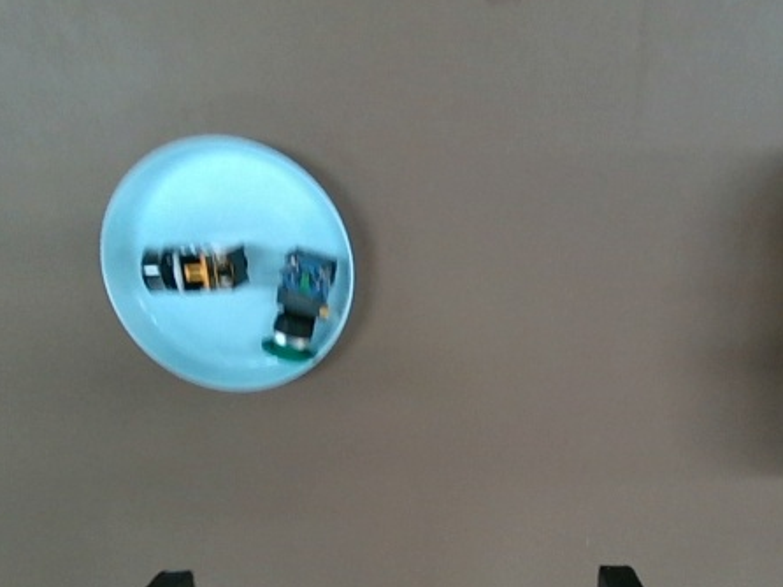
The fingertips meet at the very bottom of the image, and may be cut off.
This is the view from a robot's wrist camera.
| fingertip distance (the light blue plate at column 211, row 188) | 40 cm |
